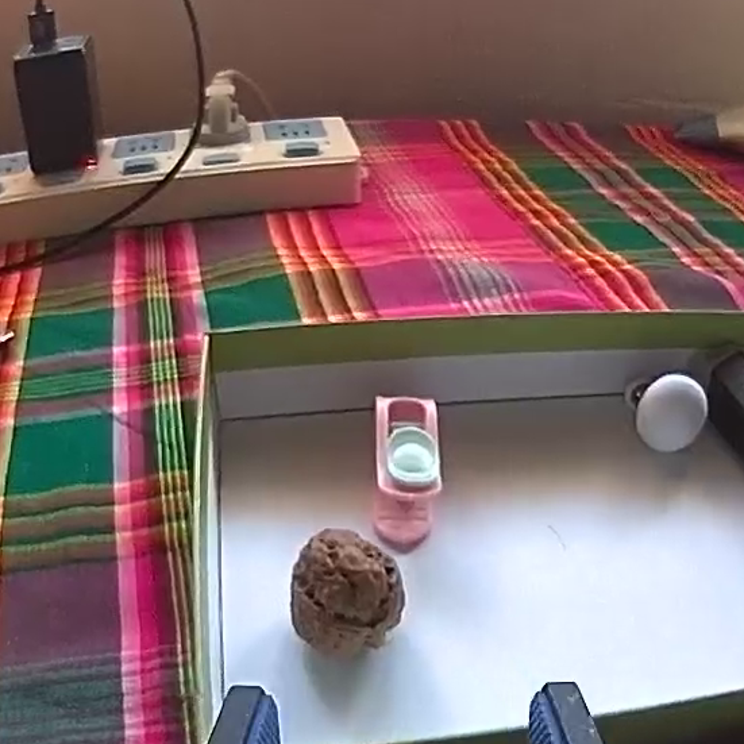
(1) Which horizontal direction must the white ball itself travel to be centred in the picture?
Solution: Left.
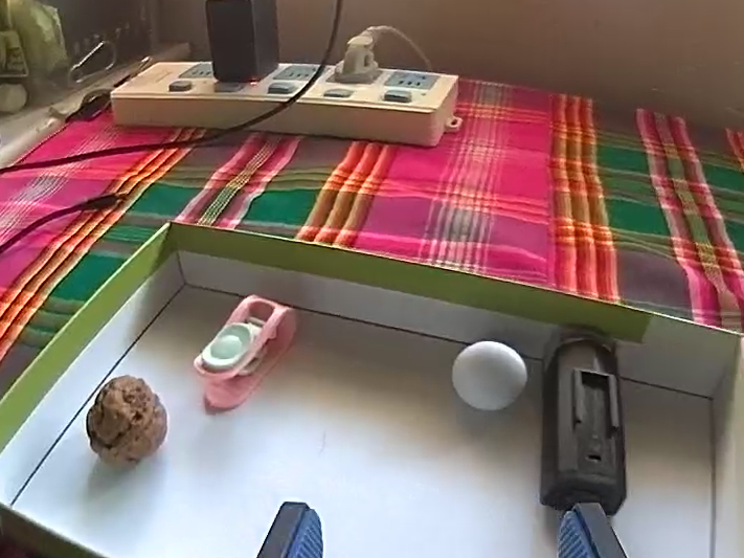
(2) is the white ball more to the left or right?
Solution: Right.
